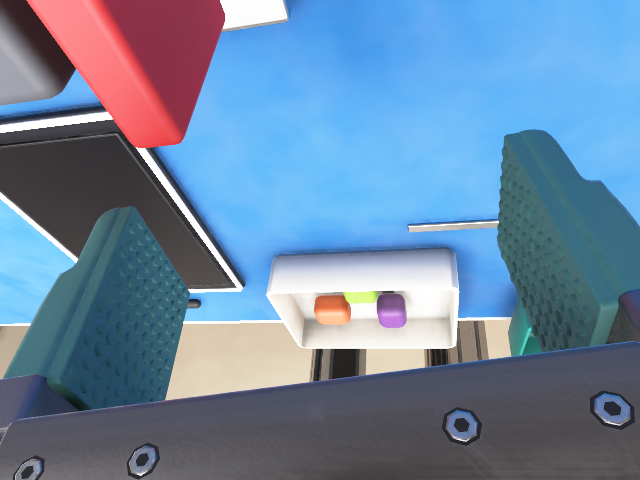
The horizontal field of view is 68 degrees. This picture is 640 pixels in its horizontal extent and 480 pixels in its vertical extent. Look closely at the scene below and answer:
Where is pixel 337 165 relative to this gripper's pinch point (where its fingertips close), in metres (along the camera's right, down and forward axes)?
(0.009, -0.040, 0.149)

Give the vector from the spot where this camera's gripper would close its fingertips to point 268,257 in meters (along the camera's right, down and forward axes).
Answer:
(-0.042, 0.018, 0.243)

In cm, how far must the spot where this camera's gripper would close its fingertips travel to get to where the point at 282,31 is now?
12.2

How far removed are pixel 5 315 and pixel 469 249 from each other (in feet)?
1.641

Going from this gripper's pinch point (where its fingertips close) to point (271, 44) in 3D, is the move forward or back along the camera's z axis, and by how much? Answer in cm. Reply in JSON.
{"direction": "forward", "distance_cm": 8.6}

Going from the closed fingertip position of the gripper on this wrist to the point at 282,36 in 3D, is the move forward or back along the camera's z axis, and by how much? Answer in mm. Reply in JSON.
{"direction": "forward", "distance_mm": 82}

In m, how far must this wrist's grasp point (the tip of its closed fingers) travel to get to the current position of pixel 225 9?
0.113

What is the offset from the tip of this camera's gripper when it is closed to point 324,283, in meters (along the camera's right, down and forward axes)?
(0.002, 0.036, 0.211)

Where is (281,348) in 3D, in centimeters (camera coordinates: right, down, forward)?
(-17.0, 47.8, 206.9)

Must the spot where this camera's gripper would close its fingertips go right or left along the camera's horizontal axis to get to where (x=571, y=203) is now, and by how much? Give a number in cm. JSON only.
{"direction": "right", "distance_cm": 4.7}

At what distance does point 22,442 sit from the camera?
7.1 cm

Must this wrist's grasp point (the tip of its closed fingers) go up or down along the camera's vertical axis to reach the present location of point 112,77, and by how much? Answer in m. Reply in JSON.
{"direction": "up", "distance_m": 0.033}

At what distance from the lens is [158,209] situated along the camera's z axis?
1.035ft

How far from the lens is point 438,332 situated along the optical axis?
414 millimetres

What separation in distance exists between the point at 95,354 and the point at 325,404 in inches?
2.32

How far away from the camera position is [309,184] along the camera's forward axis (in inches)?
11.68

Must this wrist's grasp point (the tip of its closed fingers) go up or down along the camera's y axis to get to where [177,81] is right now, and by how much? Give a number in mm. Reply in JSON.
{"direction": "up", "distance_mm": 37}

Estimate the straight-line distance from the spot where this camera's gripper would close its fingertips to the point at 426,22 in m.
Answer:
0.123

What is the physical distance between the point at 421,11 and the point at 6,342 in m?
2.832

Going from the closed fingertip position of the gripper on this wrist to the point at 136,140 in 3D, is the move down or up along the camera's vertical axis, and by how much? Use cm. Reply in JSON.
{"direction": "up", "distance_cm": 2.2}
